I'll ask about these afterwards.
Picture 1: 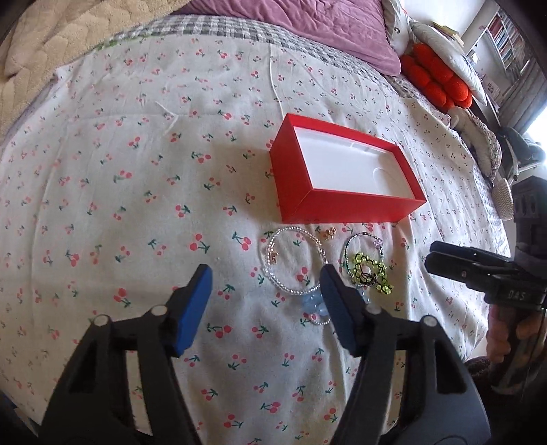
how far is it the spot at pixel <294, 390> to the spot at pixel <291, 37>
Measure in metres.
About 0.614 m
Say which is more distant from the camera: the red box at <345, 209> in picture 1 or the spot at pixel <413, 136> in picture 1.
The spot at pixel <413, 136> in picture 1
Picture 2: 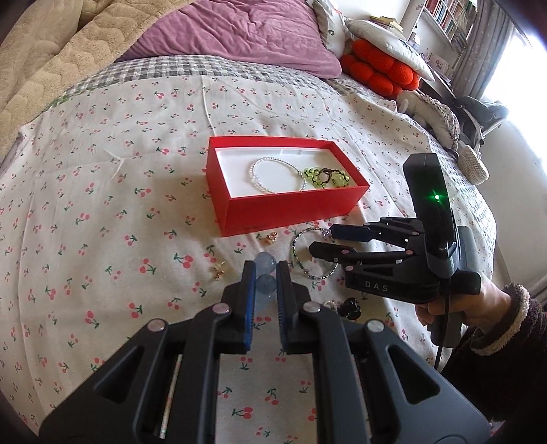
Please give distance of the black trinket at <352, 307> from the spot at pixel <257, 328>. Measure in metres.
About 0.103 m
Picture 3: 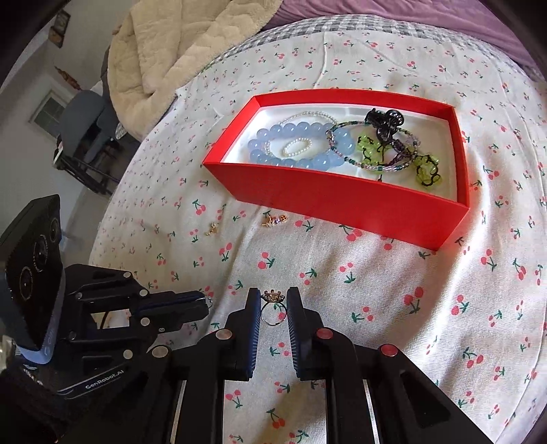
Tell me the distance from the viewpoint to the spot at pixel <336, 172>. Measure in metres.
About 0.125 m
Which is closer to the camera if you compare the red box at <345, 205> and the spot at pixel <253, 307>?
The spot at pixel <253, 307>
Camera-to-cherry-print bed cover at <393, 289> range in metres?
About 0.116 m
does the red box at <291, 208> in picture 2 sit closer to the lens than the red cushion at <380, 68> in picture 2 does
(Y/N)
Y
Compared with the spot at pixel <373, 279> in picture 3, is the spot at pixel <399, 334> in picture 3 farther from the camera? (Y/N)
N
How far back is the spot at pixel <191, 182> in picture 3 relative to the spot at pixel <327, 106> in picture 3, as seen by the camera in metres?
About 0.086 m
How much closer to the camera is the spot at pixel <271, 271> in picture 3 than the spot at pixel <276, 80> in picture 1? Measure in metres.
0.136 m
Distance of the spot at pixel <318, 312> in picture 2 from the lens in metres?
About 0.074 m
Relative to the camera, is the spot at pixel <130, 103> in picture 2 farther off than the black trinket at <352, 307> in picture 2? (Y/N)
Y
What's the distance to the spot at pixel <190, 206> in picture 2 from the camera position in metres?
About 0.221 m
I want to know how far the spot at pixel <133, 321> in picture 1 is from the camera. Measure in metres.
About 0.065 m
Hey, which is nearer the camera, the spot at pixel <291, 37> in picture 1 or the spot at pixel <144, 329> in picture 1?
The spot at pixel <144, 329> in picture 1
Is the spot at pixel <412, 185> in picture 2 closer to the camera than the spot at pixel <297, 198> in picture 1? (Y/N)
Y
